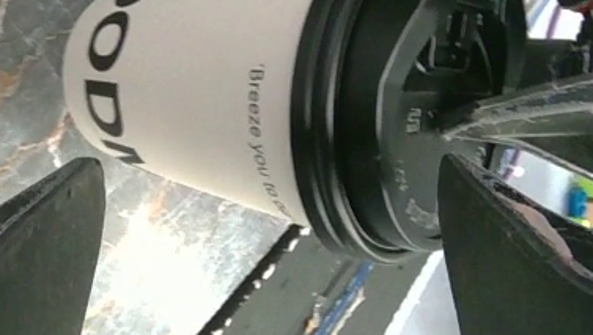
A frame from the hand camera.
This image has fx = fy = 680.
Judging from the image, how far is the spot at pixel (504, 120) from the spot at pixel (176, 252)?
A: 9.7 cm
B: 23.4 cm
C: 15.1 cm
C: 15.1 cm
The spot at pixel (414, 318) is how far from the camera?
A: 68.7 cm
B: 46.9 cm
B: 46.9 cm
How far is the spot at pixel (414, 318) from the spot at pixel (497, 57)?
A: 31.4 cm
B: 6.1 cm
C: 10.5 cm
D: 18.2 cm
A: 31.4 cm
What's the distance from my viewpoint to the spot at pixel (504, 120)?
A: 16.6 cm
B: 25.9 cm
A: 16.6 cm
If you measured from the camera, would the spot at pixel (483, 195) or the spot at pixel (497, 57) be closer?
A: the spot at pixel (483, 195)
B: the spot at pixel (497, 57)
A: the spot at pixel (483, 195)
